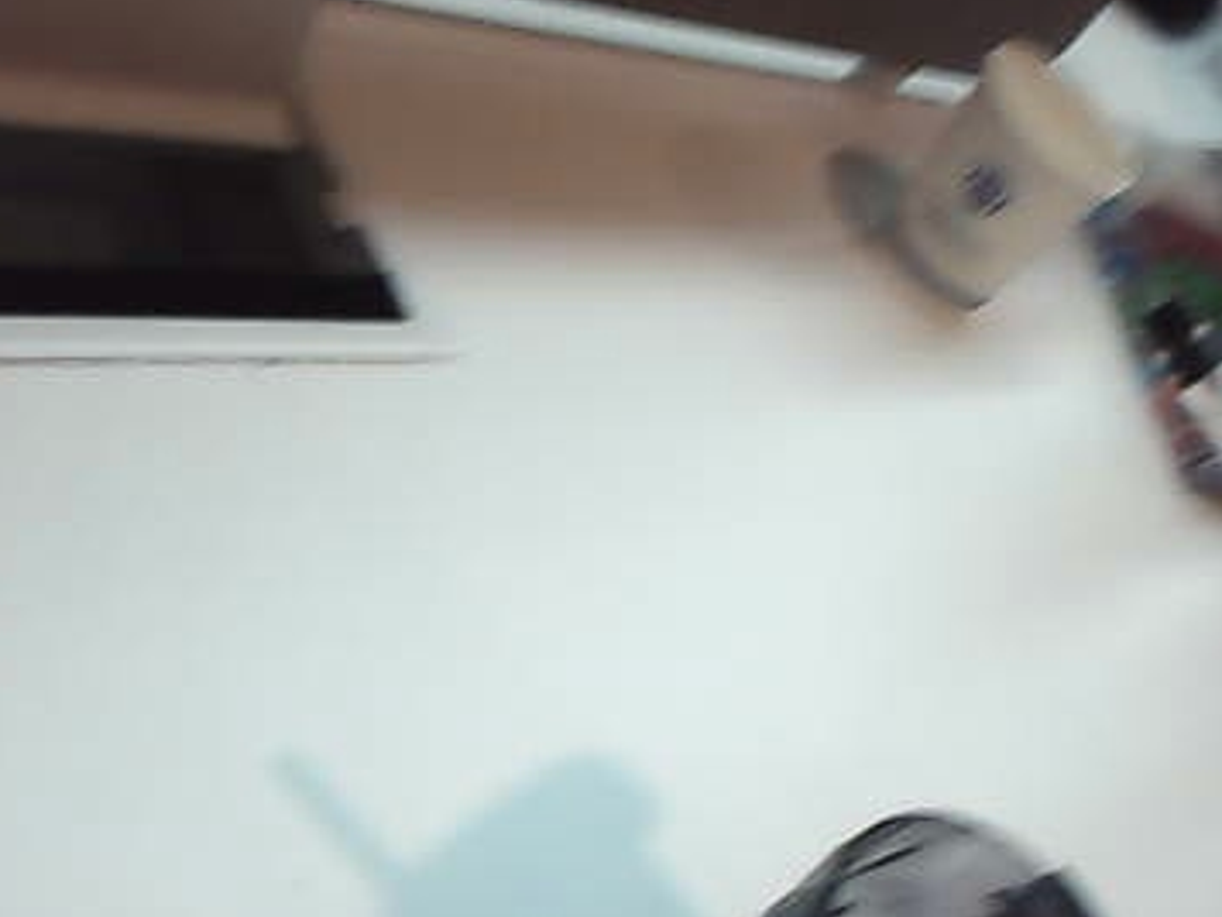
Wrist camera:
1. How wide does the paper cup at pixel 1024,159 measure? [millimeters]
~59 mm
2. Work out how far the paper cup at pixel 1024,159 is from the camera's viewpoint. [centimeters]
~58.7 cm
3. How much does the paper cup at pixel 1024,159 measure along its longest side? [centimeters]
~9.3 cm
